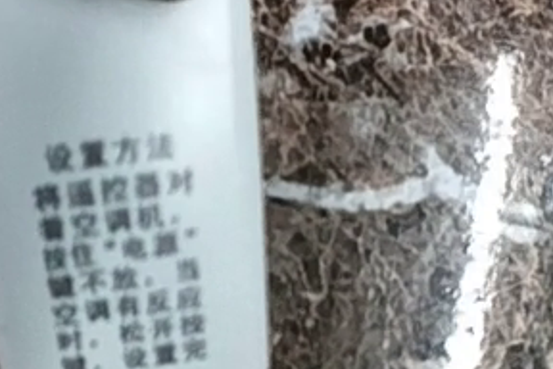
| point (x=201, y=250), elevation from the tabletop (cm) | 6.8 |
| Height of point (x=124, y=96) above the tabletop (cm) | 7.5 |
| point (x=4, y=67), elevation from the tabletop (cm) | 7.7 |
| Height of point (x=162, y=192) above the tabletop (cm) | 7.1 |
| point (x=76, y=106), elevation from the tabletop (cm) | 7.5 |
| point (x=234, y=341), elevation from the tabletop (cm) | 6.3 |
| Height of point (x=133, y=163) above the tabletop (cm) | 7.2 |
